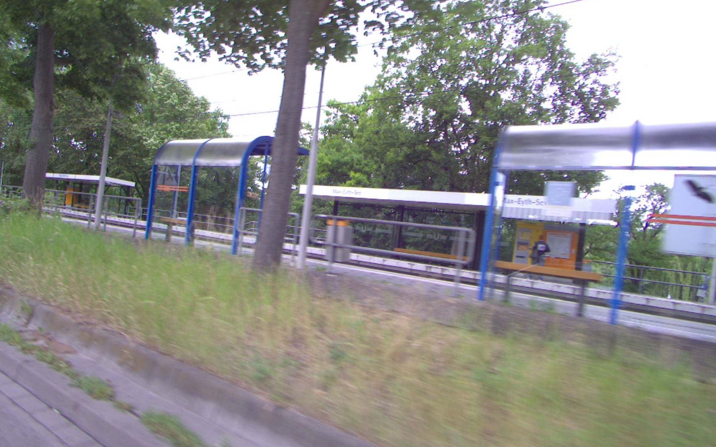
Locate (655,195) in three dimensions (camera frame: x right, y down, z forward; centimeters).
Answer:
(2712, -240, 3744)

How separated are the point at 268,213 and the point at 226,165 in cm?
325

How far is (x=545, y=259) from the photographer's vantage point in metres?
14.0

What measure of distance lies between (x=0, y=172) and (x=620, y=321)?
58429 millimetres

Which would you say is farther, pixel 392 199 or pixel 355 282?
pixel 392 199

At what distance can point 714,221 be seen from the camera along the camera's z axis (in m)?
4.31

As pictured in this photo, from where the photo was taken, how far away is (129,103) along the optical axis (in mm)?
8731

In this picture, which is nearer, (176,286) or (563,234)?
(176,286)

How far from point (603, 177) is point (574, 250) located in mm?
5245

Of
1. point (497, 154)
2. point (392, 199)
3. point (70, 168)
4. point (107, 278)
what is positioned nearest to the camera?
point (107, 278)

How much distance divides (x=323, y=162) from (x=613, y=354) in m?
22.3

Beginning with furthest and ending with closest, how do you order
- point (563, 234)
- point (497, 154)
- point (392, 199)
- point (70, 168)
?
point (70, 168)
point (392, 199)
point (563, 234)
point (497, 154)

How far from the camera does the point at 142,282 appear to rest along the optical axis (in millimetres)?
4046

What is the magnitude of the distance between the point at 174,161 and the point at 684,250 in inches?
361

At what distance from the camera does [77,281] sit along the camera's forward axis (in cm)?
398

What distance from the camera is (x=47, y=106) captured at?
9.61 m

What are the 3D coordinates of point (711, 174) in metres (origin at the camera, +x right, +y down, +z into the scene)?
(3.71, -0.49, 4.33)

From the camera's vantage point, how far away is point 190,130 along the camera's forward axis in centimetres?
3323

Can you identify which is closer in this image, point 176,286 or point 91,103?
point 176,286

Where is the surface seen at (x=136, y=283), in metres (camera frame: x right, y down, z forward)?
(-2.31, 0.61, 4.13)

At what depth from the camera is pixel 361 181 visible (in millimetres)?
24371

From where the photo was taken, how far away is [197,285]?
169 inches

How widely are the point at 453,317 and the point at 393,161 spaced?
18.5 m
